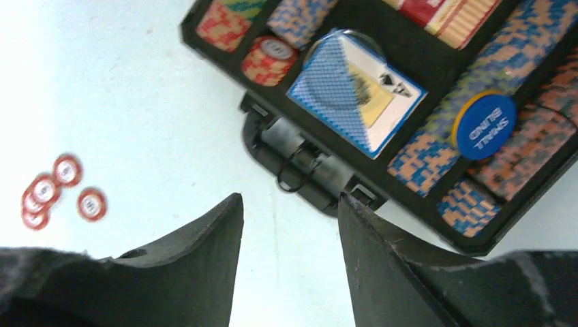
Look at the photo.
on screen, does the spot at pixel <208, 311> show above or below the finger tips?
below
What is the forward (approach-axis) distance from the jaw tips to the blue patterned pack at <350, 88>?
11.1 centimetres
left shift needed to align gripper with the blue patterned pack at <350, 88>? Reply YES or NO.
NO
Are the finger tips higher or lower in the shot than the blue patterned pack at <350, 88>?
lower
